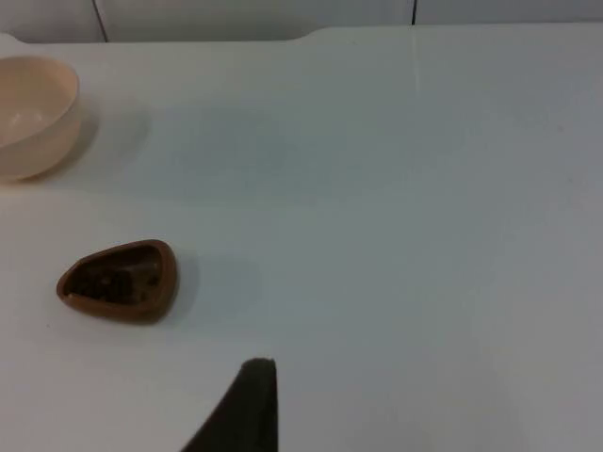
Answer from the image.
Taking depth into account, what's the distance between the spot at pixel (108, 198) and the spot at pixel (290, 182)? In meters, please. Answer: 0.175 m
Report the depth value at the spot at pixel (89, 363). In meters, please. Answer: 0.440 m
Find the depth of the spot at pixel (497, 249). In meters, please. Answer: 0.488 m
